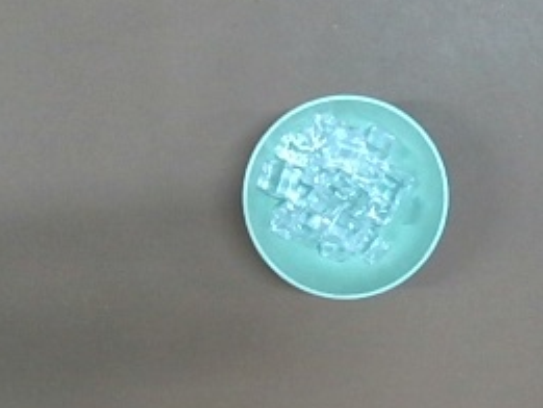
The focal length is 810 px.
Is the strip of image to the left of the bowl at (415, 230) narrower than the strip to its right?
No.

If this photo were rotated 180 degrees, would the bowl at (415, 230) end up left of centre?
Yes.

